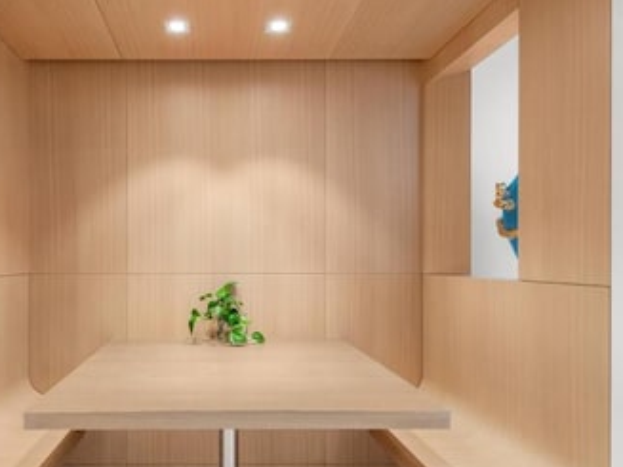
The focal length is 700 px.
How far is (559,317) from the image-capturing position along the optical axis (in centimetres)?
264

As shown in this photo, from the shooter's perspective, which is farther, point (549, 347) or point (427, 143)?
point (427, 143)

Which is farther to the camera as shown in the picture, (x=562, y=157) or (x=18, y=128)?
(x=18, y=128)

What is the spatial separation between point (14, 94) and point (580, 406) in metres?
3.05

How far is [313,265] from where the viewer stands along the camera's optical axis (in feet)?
13.4

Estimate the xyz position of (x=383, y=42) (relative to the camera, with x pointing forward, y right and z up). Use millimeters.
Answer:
(3792, 365, 999)

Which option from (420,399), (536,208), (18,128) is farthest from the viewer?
(18,128)

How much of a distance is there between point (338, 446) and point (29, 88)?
2.72 meters

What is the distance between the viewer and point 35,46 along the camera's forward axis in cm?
359

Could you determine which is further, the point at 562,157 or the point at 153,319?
the point at 153,319

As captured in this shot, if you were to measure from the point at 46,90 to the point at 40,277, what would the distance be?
108 centimetres

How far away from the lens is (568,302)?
2.58m

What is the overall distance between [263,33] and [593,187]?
1.80m

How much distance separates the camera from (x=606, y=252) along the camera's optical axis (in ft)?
7.77

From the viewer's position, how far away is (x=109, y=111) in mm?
3935

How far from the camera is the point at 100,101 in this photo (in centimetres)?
393

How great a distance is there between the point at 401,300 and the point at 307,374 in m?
1.42

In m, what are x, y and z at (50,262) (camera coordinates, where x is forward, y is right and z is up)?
(3.88, -1.51, -0.16)

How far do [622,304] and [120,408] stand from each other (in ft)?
5.17

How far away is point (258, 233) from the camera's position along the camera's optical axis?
4031 millimetres

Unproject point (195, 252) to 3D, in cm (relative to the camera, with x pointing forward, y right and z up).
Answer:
(398, -67, -11)

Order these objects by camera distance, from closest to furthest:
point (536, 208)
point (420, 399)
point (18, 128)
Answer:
1. point (420, 399)
2. point (536, 208)
3. point (18, 128)

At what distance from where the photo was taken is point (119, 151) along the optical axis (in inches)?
155
